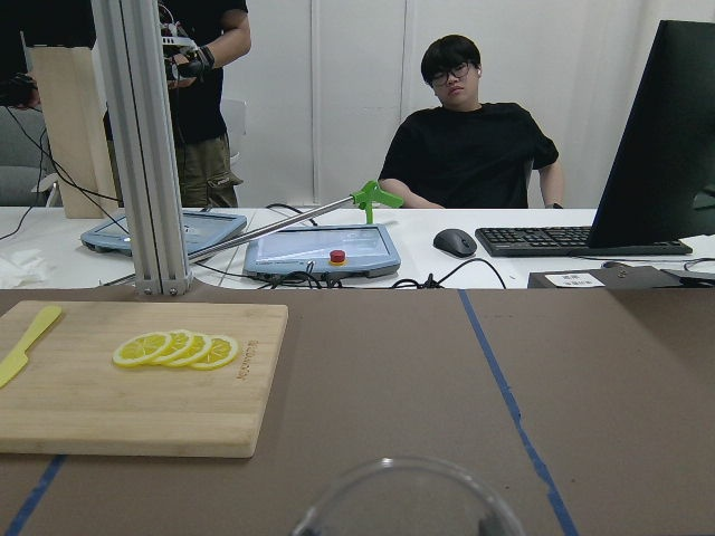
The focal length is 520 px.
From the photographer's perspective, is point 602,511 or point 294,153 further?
point 294,153

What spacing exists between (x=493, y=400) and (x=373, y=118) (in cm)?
218.5

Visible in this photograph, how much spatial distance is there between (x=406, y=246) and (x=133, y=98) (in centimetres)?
68.1

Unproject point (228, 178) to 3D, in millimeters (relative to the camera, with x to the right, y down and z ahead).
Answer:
(-434, -294, 1722)

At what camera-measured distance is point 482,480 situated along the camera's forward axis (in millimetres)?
411

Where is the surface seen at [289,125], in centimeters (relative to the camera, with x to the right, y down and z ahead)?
(-33.4, -68.2, 250.3)

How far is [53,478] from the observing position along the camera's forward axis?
404 millimetres

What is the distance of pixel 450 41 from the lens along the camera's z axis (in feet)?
5.796

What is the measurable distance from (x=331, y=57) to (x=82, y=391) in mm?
2201

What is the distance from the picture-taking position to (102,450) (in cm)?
42.4

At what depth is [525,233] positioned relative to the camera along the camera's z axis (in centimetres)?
118.0

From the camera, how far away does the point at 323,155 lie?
257.4 centimetres

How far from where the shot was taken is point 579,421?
1.564 ft

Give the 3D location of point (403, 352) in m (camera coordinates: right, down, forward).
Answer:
(0.050, 0.096, 0.576)

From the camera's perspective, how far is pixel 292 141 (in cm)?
253.4

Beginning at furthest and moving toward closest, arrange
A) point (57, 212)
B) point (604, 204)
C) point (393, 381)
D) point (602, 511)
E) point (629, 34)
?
1. point (629, 34)
2. point (57, 212)
3. point (604, 204)
4. point (393, 381)
5. point (602, 511)

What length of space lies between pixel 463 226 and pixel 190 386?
0.917 m

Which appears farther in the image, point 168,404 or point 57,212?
point 57,212

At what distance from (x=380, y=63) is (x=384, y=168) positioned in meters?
0.782

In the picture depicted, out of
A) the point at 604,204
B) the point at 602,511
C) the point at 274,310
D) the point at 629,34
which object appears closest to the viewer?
the point at 602,511

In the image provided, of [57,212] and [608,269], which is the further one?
[57,212]

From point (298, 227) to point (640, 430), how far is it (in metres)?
0.830

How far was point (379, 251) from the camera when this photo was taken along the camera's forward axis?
1.040 meters
